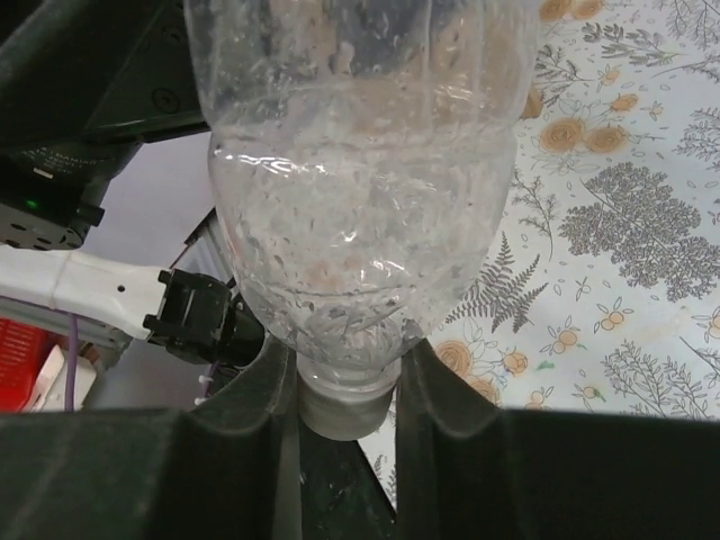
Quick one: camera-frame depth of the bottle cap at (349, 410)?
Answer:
112 mm
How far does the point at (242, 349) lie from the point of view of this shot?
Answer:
492 mm
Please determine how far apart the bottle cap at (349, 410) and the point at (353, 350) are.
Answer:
23 mm
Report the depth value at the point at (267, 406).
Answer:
78 mm
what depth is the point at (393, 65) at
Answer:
77 mm
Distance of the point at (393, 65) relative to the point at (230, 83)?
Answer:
31 mm
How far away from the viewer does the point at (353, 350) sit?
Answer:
97 mm
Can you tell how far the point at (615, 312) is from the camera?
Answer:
323 mm
